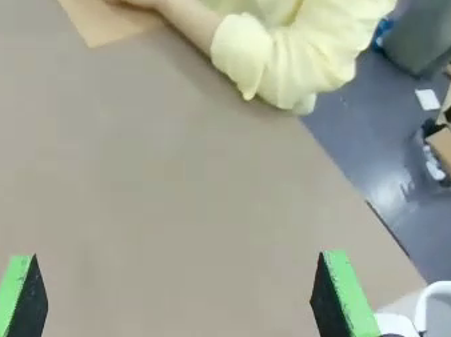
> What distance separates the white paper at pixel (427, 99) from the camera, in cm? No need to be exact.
Roughly 223 centimetres.
